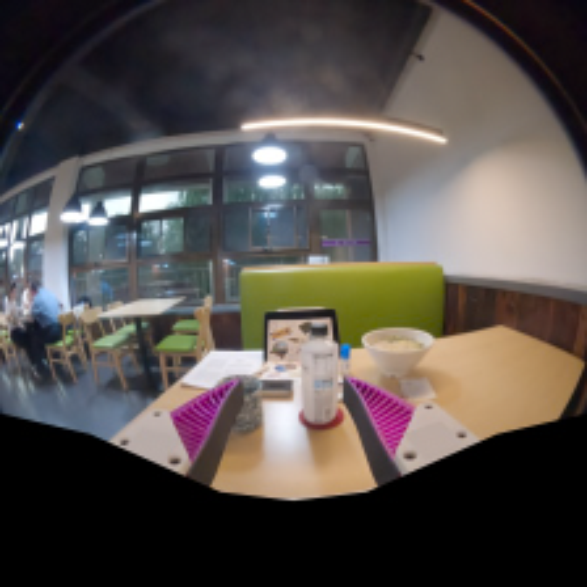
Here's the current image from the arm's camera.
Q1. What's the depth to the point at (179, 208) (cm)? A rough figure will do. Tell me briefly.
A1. Seen from the camera, the point at (179, 208) lies at a depth of 289 centimeters.

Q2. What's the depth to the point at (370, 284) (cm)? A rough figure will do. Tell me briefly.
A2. Seen from the camera, the point at (370, 284) lies at a depth of 130 centimeters.

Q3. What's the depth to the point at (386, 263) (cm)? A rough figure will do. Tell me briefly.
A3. Seen from the camera, the point at (386, 263) lies at a depth of 133 centimeters.

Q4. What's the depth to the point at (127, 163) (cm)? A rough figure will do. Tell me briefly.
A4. Seen from the camera, the point at (127, 163) lies at a depth of 243 centimeters.

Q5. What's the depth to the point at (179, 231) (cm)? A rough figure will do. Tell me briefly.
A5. Seen from the camera, the point at (179, 231) lies at a depth of 294 centimeters.

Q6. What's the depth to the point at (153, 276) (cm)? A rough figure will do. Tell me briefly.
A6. Seen from the camera, the point at (153, 276) lies at a depth of 288 centimeters.

